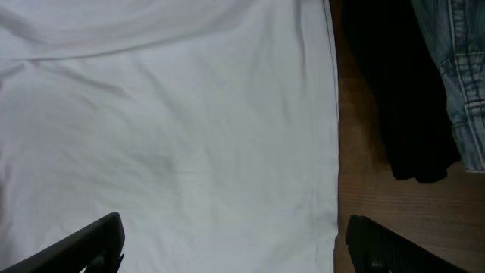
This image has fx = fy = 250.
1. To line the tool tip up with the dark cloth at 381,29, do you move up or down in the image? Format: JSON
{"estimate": "up"}
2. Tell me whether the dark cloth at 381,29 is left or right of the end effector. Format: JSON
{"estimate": "right"}
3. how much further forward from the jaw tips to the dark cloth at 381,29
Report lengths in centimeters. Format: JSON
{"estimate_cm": 16.3}
